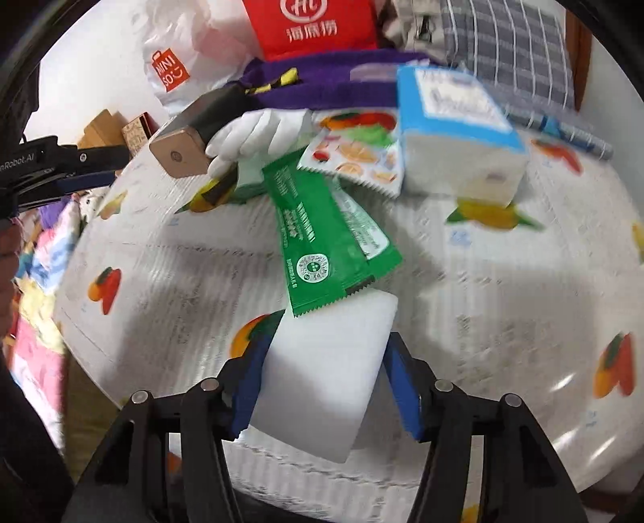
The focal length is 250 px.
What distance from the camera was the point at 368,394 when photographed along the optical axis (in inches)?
3.59

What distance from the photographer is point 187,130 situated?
191 mm

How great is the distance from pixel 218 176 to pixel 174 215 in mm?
61

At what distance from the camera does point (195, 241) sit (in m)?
0.191

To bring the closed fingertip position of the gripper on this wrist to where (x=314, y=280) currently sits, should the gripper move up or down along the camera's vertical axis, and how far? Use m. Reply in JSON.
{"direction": "up", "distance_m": 0.033}

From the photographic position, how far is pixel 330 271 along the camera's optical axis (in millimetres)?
114

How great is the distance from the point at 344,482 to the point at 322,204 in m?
0.152

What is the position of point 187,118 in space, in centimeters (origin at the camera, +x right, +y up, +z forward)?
(-15.6, 17.3, 20.5)

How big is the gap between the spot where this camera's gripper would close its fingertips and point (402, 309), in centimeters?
4.4

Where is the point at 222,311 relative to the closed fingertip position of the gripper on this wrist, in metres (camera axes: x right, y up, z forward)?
(-0.071, 0.011, 0.025)

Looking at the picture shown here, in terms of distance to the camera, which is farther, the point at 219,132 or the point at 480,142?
the point at 219,132

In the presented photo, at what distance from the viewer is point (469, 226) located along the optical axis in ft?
0.488

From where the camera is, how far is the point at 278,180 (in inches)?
6.19

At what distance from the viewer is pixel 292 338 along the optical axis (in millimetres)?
106

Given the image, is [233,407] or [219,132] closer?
[233,407]

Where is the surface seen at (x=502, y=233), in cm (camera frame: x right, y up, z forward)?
(12.3, 2.8, 14.1)

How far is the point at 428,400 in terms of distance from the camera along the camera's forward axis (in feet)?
0.224

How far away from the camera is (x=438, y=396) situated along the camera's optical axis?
0.226 feet

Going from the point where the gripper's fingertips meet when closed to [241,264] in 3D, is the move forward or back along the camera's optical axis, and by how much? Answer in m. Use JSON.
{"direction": "forward", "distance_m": 0.040}

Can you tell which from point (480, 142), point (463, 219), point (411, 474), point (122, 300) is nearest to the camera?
point (411, 474)

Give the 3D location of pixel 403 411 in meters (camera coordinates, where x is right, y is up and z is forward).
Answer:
(0.028, -0.050, 0.077)

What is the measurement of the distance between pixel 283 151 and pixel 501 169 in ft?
0.589

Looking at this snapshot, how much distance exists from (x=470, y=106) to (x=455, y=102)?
12 mm

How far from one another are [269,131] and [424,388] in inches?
9.18

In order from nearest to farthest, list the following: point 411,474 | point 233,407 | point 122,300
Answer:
point 233,407
point 411,474
point 122,300

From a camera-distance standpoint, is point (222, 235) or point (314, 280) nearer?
point (314, 280)

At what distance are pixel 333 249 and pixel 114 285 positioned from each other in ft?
0.798
